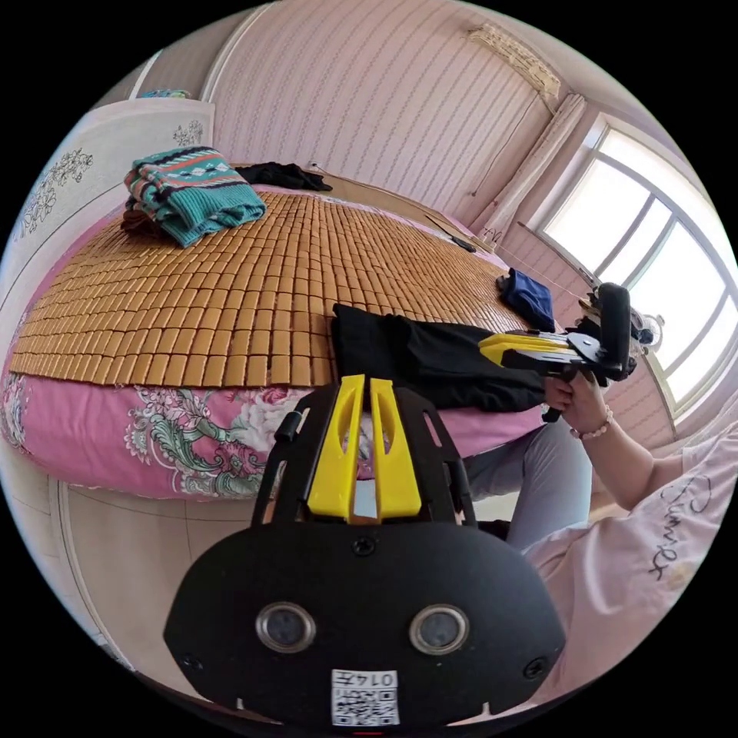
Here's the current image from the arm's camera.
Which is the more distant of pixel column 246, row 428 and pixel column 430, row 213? pixel column 430, row 213
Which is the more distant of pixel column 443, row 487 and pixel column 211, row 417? pixel column 211, row 417
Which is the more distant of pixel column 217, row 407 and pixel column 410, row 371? pixel column 410, row 371
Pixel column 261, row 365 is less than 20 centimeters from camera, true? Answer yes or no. No
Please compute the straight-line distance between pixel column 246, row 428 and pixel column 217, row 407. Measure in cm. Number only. 4.9
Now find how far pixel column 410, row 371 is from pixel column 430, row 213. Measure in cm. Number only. 208.8
